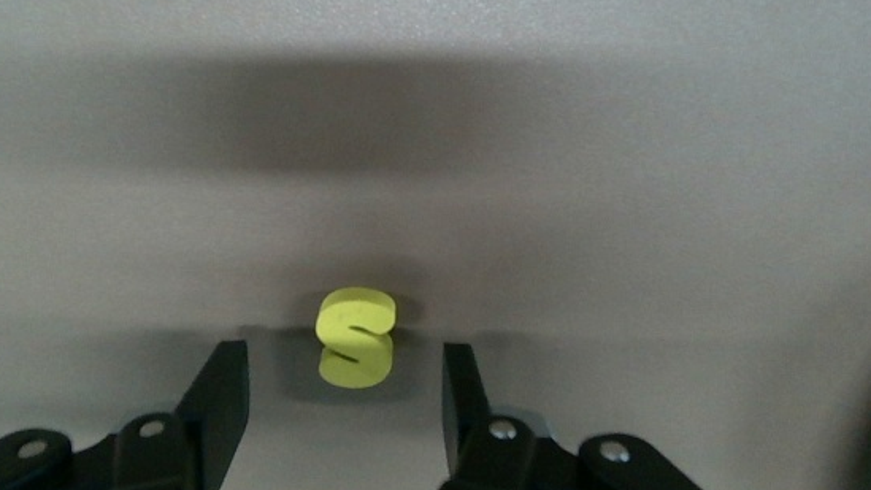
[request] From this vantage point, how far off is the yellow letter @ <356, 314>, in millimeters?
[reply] Maybe 157 mm.
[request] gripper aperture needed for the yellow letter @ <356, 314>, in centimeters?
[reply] About 1.8 cm, judging by the image.
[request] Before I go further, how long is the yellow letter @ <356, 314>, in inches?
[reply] About 1.0 in, I think.
